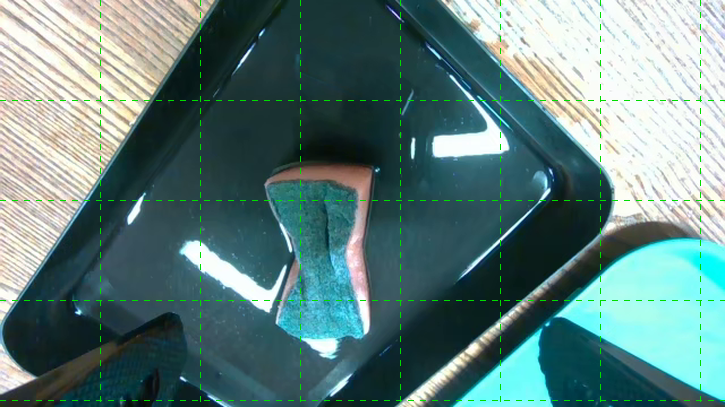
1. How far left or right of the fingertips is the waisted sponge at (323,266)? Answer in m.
left: 0.019
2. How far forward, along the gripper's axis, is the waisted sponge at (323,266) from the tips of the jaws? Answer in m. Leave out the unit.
0.079
